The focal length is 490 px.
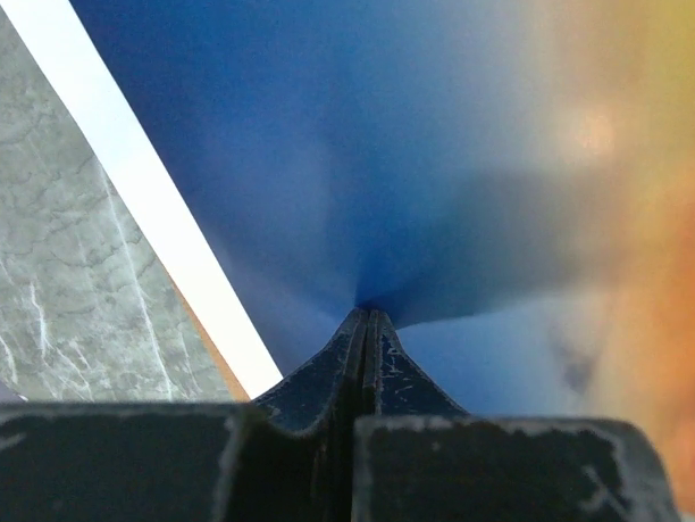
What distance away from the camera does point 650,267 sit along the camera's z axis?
4.72 inches

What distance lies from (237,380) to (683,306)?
150 millimetres

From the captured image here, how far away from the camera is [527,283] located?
13.2cm

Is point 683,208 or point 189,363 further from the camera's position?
point 189,363

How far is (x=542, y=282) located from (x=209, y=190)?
9.4 centimetres

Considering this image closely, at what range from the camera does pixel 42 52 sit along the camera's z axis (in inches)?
5.09

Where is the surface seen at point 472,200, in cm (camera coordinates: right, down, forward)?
(3.2, -1.5, 12.1)

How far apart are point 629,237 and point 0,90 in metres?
0.170

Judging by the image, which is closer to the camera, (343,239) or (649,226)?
(649,226)

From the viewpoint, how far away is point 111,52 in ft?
0.401

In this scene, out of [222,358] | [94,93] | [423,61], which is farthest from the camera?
[222,358]

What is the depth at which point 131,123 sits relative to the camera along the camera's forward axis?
0.435ft

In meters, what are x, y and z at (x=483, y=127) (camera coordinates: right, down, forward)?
(0.031, -0.030, 0.110)

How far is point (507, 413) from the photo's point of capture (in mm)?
163

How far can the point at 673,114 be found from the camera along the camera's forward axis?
9.8 cm

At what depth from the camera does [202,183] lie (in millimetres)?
137

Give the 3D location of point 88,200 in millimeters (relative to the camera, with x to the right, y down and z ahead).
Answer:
(-78, -18, 156)

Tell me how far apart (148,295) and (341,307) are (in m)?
0.070

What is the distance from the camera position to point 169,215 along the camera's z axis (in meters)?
0.149

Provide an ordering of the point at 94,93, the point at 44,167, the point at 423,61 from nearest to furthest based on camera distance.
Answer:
1. the point at 423,61
2. the point at 94,93
3. the point at 44,167

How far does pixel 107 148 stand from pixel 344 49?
0.076m

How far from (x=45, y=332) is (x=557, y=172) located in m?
0.195

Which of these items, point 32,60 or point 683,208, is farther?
point 32,60
